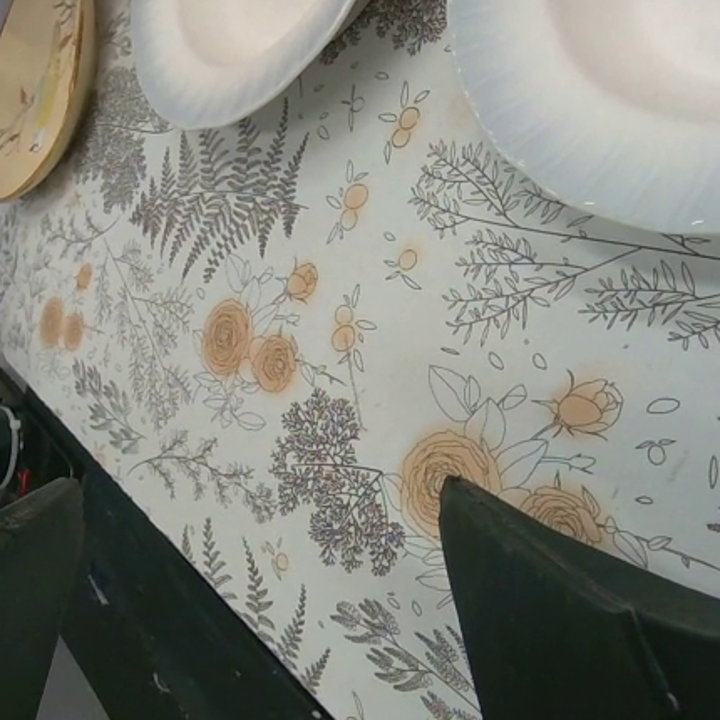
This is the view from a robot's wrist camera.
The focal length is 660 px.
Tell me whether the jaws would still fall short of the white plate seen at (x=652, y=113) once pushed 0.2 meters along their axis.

no

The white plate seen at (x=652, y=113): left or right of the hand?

Right, judging by the image.

